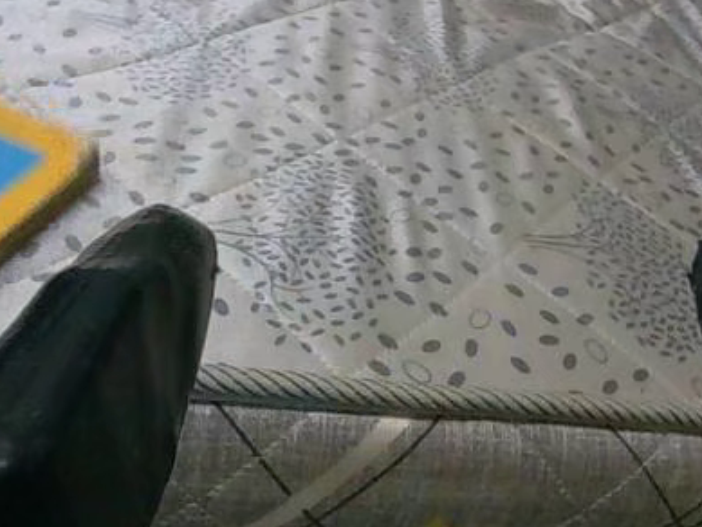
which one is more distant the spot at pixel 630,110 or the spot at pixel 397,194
The spot at pixel 630,110.

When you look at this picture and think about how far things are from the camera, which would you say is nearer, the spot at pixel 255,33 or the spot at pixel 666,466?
The spot at pixel 666,466.

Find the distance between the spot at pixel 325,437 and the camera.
24.4 cm.

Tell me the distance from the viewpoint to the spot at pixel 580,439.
26.5 cm.

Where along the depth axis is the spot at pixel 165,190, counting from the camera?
29.6 cm.

